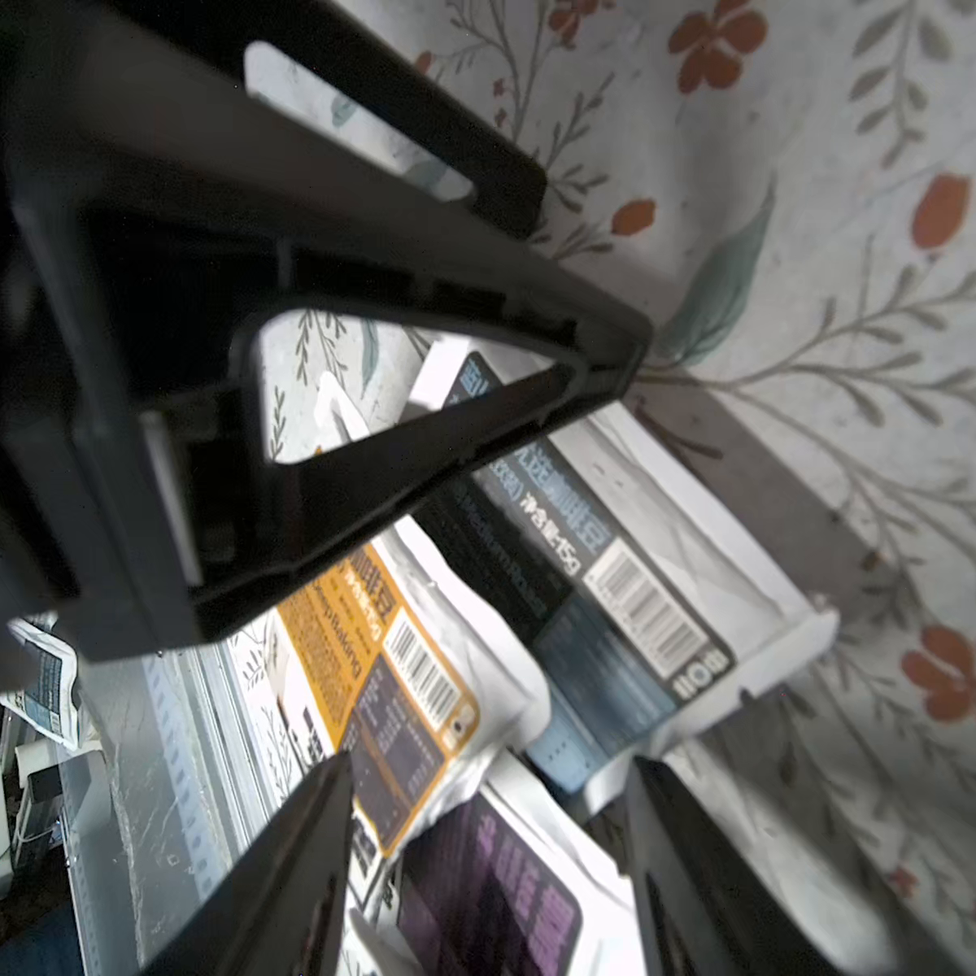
- left-right and up-down from the gripper's centerline to the blue-grey pouch at pixel (625, 610): 0.023 meters right; 0.024 meters up
- the amber pouch at pixel (389, 676) sideways distance from gripper: 0.024 meters left
- the purple pouch at pixel (490, 896) lateral offset relative to the gripper: 0.002 meters left
- Wrist camera up/down from the tool axis toward the purple pouch at pixel (490, 896): Down
